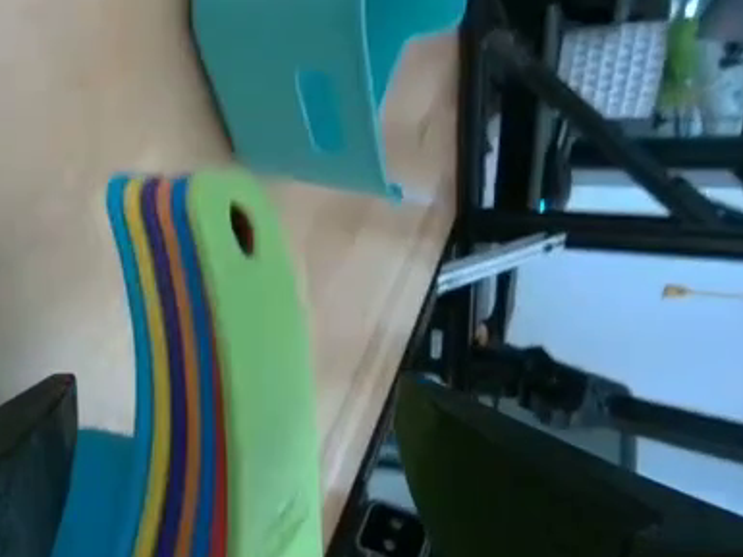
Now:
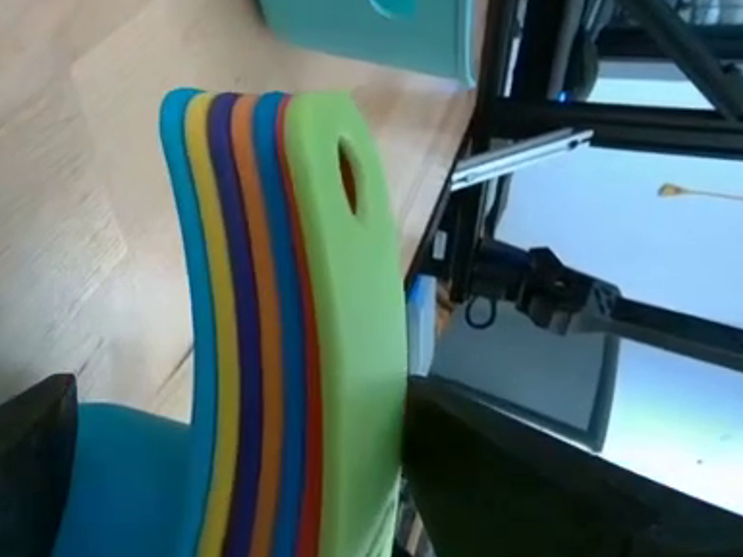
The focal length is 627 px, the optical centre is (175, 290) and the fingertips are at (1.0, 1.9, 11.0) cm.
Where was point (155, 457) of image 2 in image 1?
[114, 468]
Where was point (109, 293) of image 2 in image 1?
[116, 367]
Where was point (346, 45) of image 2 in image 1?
[298, 175]
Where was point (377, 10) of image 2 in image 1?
[315, 149]
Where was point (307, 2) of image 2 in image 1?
[266, 145]
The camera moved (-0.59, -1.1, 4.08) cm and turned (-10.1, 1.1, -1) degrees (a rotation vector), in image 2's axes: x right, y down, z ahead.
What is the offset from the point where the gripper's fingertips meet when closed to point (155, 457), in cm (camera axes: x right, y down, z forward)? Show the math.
Same point in image 1: (114, 468)
Lens distortion: small
With the camera's turn undone = (114, 468) rotated by (10.1, -1.1, 1) degrees = (102, 352)
Shift in y = 352 - 457 = -105 px
Pixels from centre = 352 - 290 = 62 px
Depth = (focal length * move down - pixels from centre * move ahead) / shift = (627 * (-1.1) - 62 * 4.08) / (-105) = (-689.7 - 252.96) / (-105) = -942.66 / (-105) = 9.0 cm
Right of the camera = (x - centre x) * depth / focal length = (155 - 175) * 9.0 / 627 = -0.3 cm
Down from the camera = (y - centre y) * depth / focal length = (457 - 290) * 9.0 / 627 = 2.4 cm
From the fingertips = (right, down, depth) - fingertips = (-0.3, 2.4, 9.0) - (1.0, 1.9, 11.0) = (-1.3, 0.5, -2.0) cm
Between the fingers? yes
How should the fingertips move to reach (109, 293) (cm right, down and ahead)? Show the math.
Same point in image 1: (116, 367)
Lens distortion: small
With the camera's turn undone = (116, 367) rotated by (10.1, -1.1, 1) degrees = (104, 255)
Shift in y = 255 - 293 = -38 px
Pixels from centre = 255 - 290 = -35 px
Depth = (focal length * move down - pixels from centre * move ahead) / shift = (627 * (-1.1) - (-35) * 4.08) / (-38) = (-689.7 - (-142.8)) / (-38) = -546.9 / (-38) = 14.4 cm
Right of the camera = (x - centre x) * depth / focal length = (109 - 175) * 14.4 / 627 = -1.5 cm
Down from the camera = (y - centre y) * depth / focal length = (293 - 290) * 14.4 / 627 = 0.1 cm
From the fingertips = (right, down, depth) - fingertips = (-1.5, 0.1, 14.4) - (1.0, 1.9, 11.0) = (-2.5, -1.8, 3.4) cm
Between the fingers? no
